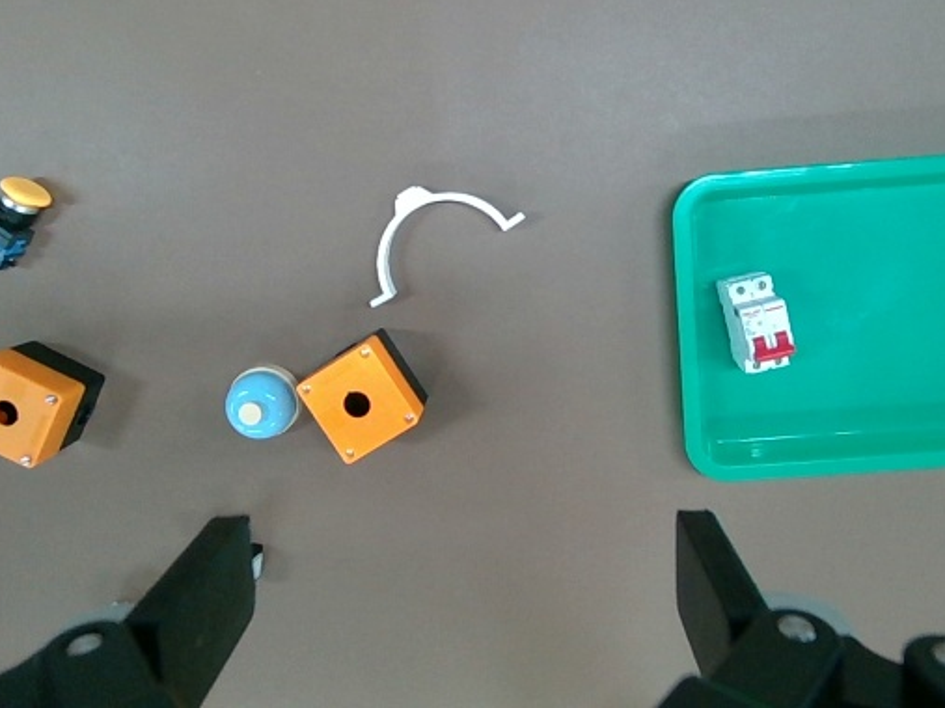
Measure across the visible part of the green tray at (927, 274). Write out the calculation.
Actual size ~ 26.4 cm
Edge pixels: (874, 161), (894, 467)
Apparent size = sqrt((894 - 874)**2 + (467 - 161)**2) = 307 px
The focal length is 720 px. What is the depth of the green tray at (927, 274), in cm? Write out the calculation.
Depth = focal length * actual size / apparent size = 720 * 26.4 / 307 = 61.9 cm
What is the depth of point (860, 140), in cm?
60.3
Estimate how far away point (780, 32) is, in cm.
59.4
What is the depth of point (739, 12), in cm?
59.3
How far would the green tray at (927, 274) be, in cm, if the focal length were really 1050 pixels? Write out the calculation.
Depth = focal length * actual size / apparent size = 1050 * 26.4 / 307 = 90.3 cm
